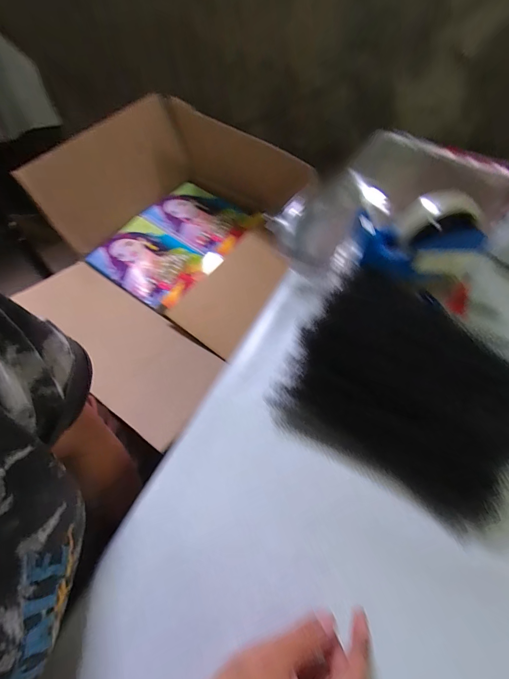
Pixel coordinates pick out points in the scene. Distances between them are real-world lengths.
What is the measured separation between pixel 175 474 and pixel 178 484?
11 millimetres

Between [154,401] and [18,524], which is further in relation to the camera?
[154,401]

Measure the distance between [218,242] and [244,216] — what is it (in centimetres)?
9.0

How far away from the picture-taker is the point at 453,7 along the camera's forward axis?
51.3cm

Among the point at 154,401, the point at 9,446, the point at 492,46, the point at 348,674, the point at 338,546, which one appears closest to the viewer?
the point at 9,446

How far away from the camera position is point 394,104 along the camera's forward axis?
2.294 feet

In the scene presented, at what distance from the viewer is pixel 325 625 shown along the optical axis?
231 mm

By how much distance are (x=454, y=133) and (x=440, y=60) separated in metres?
0.161

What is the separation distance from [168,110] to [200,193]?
16.1 cm

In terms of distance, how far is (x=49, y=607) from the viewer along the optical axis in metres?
0.206

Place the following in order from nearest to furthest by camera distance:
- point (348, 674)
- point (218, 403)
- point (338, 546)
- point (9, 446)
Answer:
point (9, 446) < point (348, 674) < point (338, 546) < point (218, 403)

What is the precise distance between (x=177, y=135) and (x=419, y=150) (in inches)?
19.61

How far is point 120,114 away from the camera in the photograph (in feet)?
2.014

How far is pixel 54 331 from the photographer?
0.230 m

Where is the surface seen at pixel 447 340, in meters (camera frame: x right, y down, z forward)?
(0.246, 0.002, 0.398)

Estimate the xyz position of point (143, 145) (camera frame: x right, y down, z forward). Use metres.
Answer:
(-0.253, -0.443, 0.714)

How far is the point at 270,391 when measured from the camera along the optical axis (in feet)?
1.160

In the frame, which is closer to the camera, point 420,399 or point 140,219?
point 420,399

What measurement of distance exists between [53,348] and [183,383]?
0.290 m

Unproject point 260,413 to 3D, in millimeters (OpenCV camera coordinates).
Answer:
(6, 82, 347)

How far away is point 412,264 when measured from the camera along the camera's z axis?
1.273ft

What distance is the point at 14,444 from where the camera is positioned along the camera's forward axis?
0.180 m
